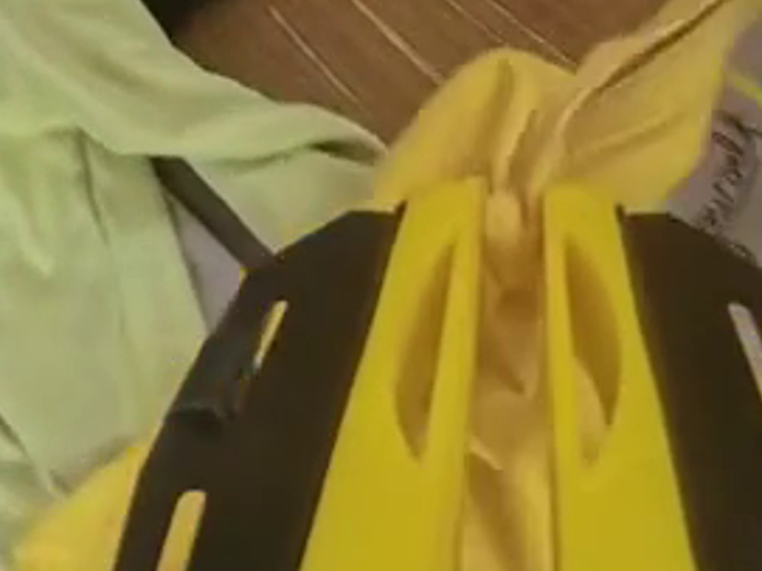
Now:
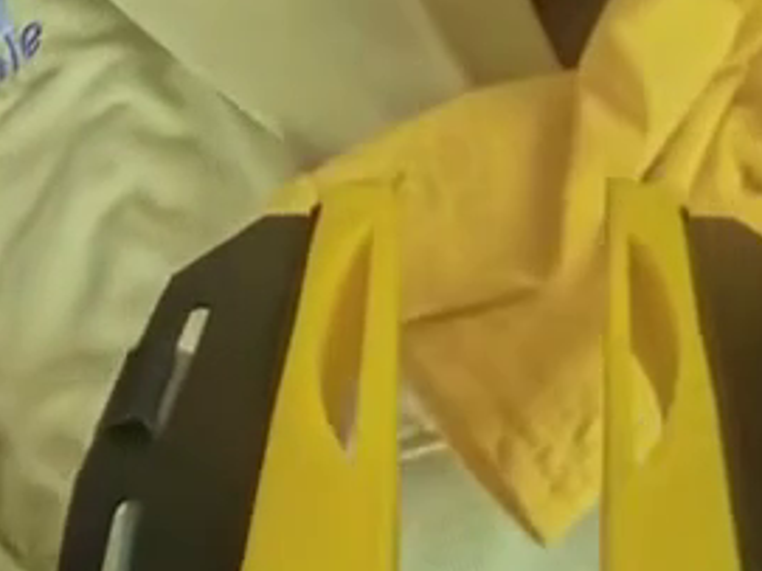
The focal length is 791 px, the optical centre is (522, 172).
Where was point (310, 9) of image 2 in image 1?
[69, 365]
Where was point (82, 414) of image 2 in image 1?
out of view
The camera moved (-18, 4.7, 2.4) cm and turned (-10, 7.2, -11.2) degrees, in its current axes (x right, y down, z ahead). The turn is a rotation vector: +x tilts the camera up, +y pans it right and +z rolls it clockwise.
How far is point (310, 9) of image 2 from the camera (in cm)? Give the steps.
Match in image 1: (69, 365)
Lens distortion: too large to triangulate
Estimated depth: about 28.1 cm
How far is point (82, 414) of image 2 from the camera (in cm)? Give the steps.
Match in image 1: out of view, so can't triangulate
Estimated depth: about 24.1 cm
